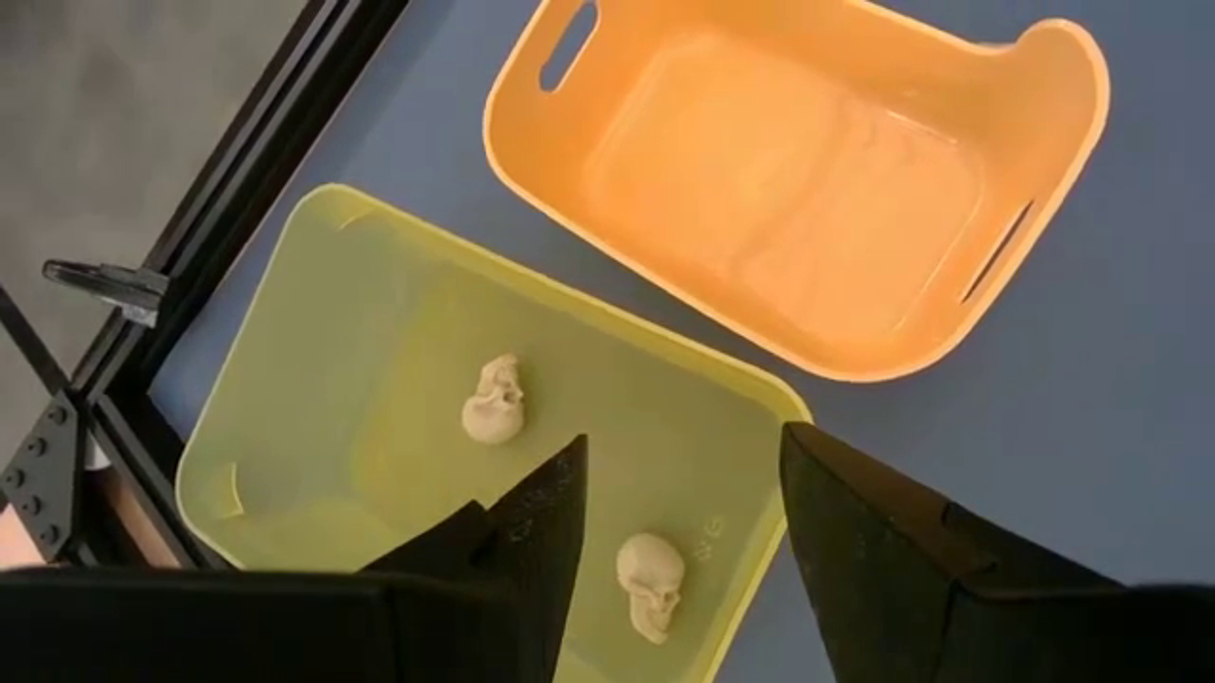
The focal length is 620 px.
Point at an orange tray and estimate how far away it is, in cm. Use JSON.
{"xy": [811, 158], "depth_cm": 21.5}
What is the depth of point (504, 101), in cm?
19.7
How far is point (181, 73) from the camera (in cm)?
161.2
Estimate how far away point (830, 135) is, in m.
0.214
